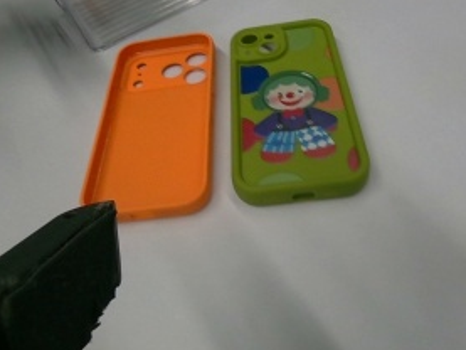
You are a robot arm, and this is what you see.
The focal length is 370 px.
the orange case near (150, 160) distance from lens - 0.23m.
object width the green case near (301, 159) - 0.07m.
